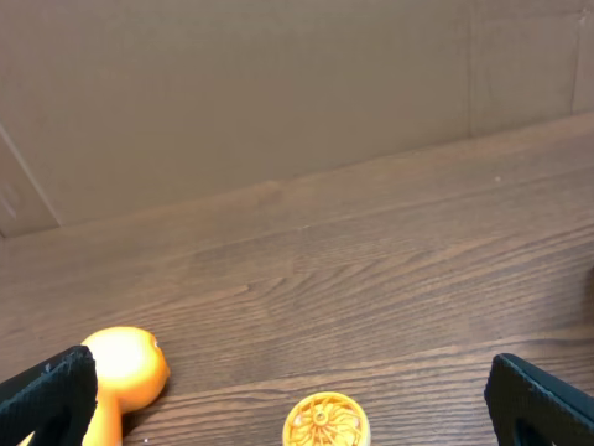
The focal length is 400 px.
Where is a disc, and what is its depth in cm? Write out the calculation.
Position in the image: (326, 423)
Endpoints: (286, 418), (366, 418)
Size in the image = 366 - 286 = 80 px
Real size ≈ 4.8 cm
Distance from the camera = focal length * real size / size in the image = 400 * 4.8 / 80 = 24.0 cm
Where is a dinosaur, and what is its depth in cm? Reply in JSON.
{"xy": [120, 372], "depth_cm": 27.6}
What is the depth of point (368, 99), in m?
0.56
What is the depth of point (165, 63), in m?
0.53
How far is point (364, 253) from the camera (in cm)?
40.7
